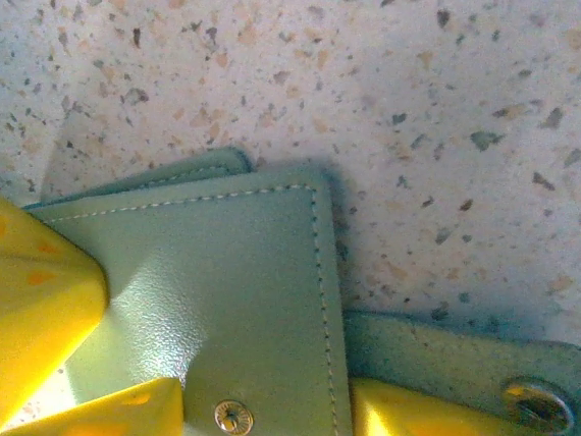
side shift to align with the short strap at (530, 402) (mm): right 48
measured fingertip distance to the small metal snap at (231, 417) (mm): 8
